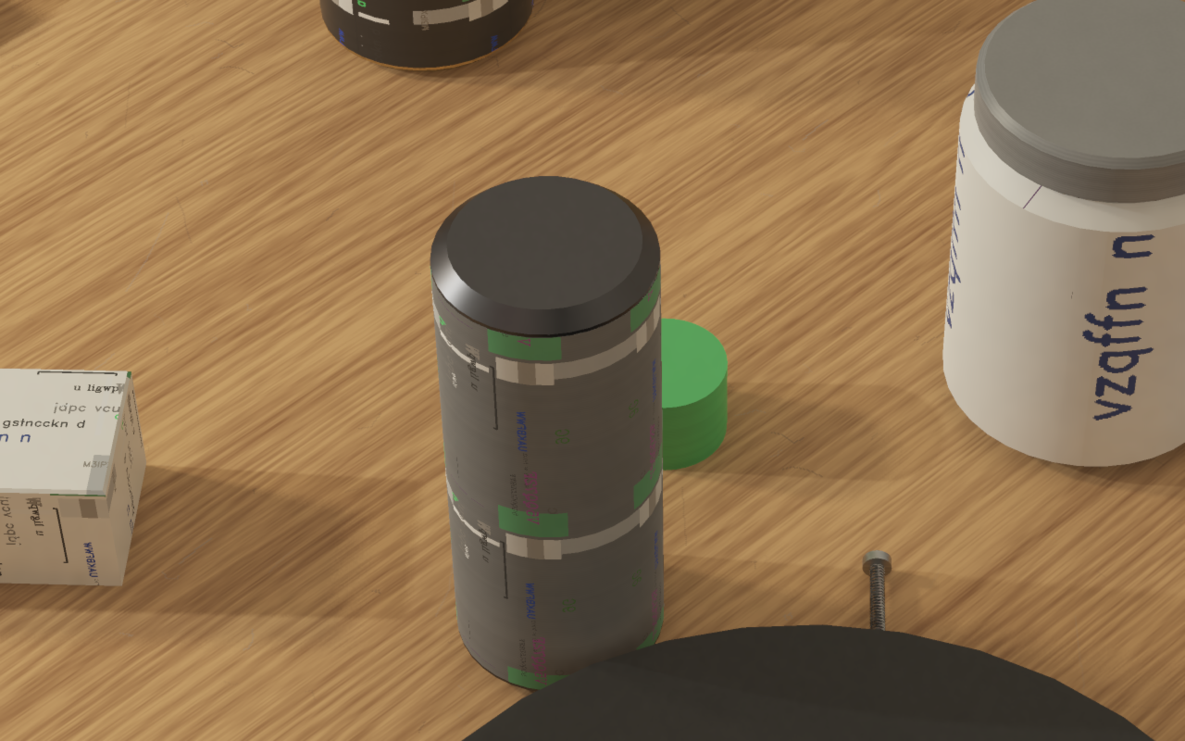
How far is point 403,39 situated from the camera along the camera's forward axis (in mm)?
1013

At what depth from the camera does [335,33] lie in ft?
3.377

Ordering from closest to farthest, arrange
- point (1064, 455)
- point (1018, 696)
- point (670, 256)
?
point (1018, 696)
point (1064, 455)
point (670, 256)

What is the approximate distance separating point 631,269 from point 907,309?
0.649 ft

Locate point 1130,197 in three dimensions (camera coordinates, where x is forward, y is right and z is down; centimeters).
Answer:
(83.3, 13.3, -4.3)

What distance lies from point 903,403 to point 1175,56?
0.129m

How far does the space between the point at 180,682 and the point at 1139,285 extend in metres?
0.262

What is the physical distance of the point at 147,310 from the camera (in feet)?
3.135

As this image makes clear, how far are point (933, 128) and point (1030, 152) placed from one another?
16.9cm

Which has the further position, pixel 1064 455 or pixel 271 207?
pixel 271 207

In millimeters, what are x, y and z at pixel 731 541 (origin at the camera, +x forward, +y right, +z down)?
(889, 37, 45)

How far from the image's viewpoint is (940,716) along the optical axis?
828 millimetres

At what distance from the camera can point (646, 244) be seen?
775 mm

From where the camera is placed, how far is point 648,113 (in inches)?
39.80

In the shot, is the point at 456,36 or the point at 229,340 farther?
the point at 456,36

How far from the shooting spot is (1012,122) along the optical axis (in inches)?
32.97

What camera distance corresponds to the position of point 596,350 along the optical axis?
767mm

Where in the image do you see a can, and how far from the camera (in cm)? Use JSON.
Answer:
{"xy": [551, 424], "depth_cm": 78.0}
